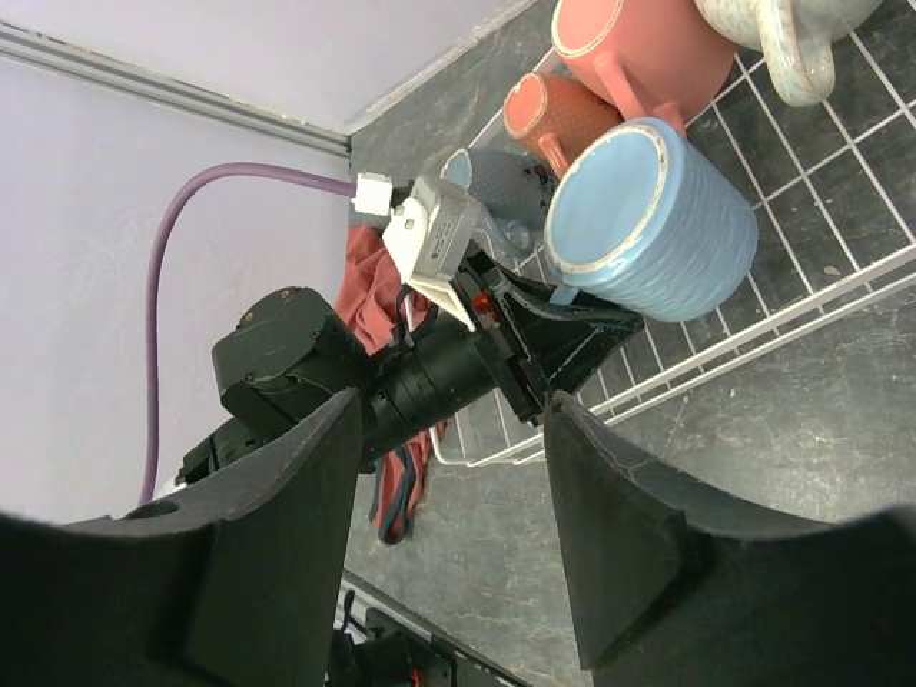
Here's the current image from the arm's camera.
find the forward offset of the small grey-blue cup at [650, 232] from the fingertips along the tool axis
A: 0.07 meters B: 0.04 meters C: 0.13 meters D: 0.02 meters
C

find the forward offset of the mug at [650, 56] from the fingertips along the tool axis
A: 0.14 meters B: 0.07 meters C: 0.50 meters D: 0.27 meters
D

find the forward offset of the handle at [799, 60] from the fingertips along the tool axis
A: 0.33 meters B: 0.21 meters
B

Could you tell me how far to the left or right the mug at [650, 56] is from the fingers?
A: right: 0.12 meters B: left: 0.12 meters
A

